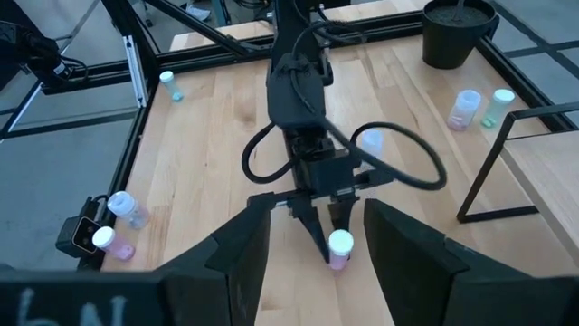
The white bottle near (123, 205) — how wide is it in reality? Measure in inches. 1.3
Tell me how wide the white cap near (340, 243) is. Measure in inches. 1.0
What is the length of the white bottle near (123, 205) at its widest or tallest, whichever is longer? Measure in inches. 2.6
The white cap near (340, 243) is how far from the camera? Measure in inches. 12.4
